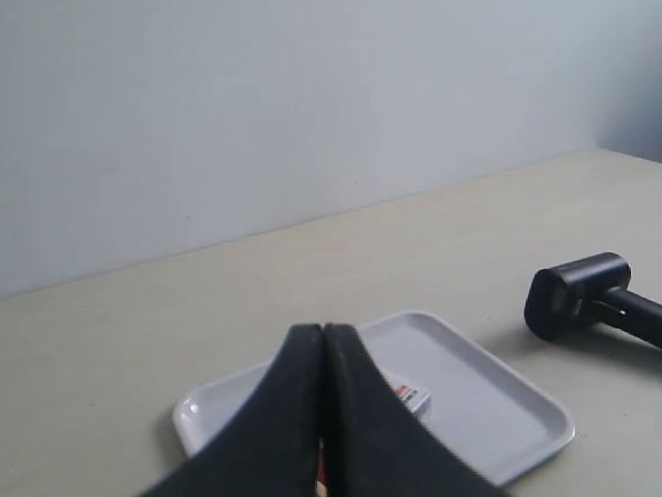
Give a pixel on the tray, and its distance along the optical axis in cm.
column 496, row 395, 46.6cm
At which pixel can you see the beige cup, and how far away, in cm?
I can't see the beige cup here.
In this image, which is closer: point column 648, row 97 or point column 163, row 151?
point column 163, row 151
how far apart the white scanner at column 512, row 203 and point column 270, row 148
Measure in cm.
I don't see any white scanner in this image.
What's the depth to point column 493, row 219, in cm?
approximately 78.9cm
